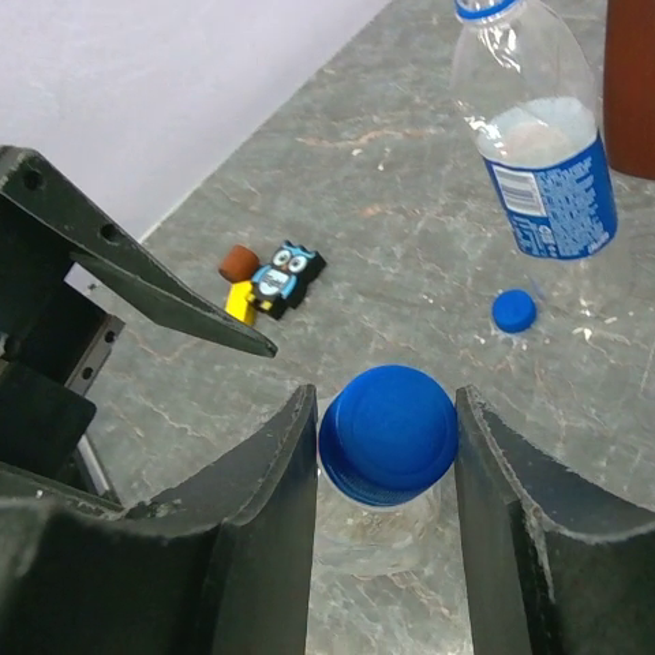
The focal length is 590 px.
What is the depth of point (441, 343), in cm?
43.6
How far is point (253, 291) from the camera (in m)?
0.531
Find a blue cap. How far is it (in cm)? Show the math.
Position in the image: (388, 433)
Edge pixels: (337, 487), (439, 386)
Span in pixels = √((439 - 337)² + (487 - 386)²) = 144 px
Actual span ≈ 3.2 cm
Distance = focal length × actual span / span in pixels = 590 × 3.2 / 144 = 13.1 cm
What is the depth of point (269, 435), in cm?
10.8
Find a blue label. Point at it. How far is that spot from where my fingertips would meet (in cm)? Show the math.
Where the fingertips would meet: pixel (389, 396), depth ≈ 15.0 cm
Blue label: pixel (557, 198), depth ≈ 30.5 cm
Ahead = object depth - fingertip depth = 30.5 - 15.0 = 15.5 cm
Right of the fingertips ≈ 8.5 cm
Down from the fingertips ≈ -8.4 cm
Straight-line distance = √(ahead² + right² + down²) = √(15.5² + 8.5² + (-8.4)²) = 19.6 cm
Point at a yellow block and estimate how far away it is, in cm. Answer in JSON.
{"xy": [243, 287], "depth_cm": 54.6}
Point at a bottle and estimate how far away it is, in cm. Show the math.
Position in the image: (524, 88)
Edge pixels: (485, 161), (602, 141)
Span in pixels = √((602 - 485)² + (161 - 141)²) = 119 px
Actual span ≈ 5.7 cm
Distance = focal length × actual span / span in pixels = 590 × 5.7 / 119 = 28.3 cm
